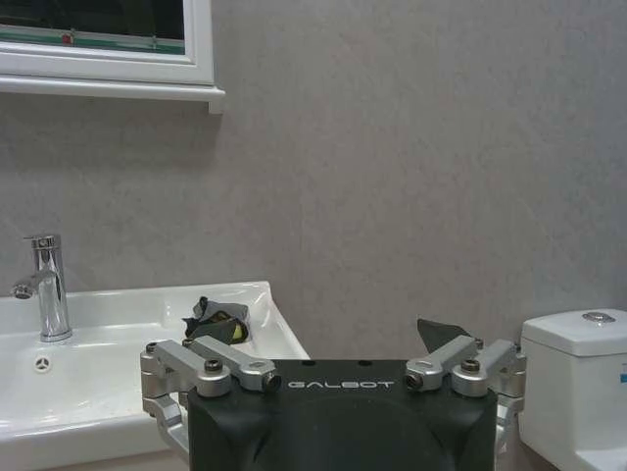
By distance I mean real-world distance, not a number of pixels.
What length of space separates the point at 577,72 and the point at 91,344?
132.5 cm

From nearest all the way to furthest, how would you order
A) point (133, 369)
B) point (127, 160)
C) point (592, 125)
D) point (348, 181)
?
point (133, 369)
point (127, 160)
point (348, 181)
point (592, 125)

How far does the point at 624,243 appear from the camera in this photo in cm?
109.2

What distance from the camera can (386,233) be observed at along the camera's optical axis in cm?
92.1

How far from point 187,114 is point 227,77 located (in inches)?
4.61

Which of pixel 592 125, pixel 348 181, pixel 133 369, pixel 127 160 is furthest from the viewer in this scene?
pixel 592 125

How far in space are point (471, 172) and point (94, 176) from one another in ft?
2.837

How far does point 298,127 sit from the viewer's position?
85.5 cm

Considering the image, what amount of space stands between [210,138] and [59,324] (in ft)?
1.497

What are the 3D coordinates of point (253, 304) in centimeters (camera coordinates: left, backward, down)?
(11.4, -79.7, 13.7)

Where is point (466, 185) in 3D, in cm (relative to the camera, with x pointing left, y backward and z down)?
(-40.0, -96.5, -13.3)

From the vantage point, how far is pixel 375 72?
0.889 metres

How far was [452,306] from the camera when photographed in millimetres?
975

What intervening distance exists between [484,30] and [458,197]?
0.421 meters

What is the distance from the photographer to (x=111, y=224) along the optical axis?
773 mm

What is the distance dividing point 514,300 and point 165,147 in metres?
0.944

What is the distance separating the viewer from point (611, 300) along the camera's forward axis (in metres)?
1.089

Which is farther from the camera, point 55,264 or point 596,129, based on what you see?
point 596,129

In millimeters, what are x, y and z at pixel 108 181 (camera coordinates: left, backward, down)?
(402, -767, -115)

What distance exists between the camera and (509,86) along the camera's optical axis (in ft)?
3.213

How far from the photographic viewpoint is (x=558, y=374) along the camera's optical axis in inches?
35.43

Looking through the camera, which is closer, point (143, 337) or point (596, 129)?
point (143, 337)

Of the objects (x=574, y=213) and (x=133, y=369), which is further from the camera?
(x=574, y=213)
